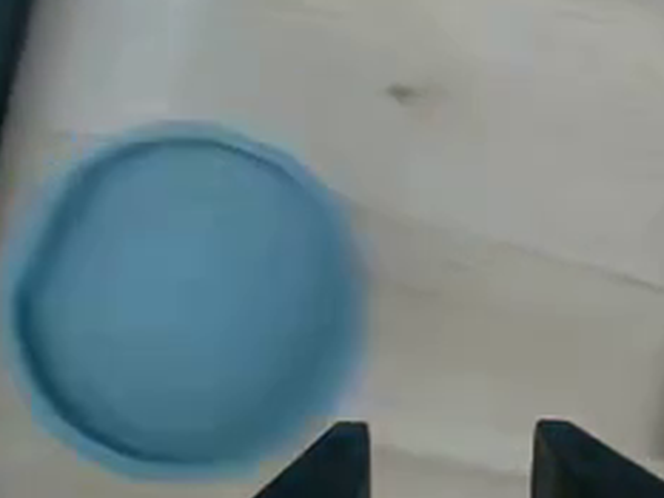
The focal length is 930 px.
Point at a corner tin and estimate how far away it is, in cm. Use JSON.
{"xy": [186, 297], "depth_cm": 17.2}
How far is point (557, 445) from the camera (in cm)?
9.9
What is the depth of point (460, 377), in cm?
25.5
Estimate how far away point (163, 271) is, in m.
0.171
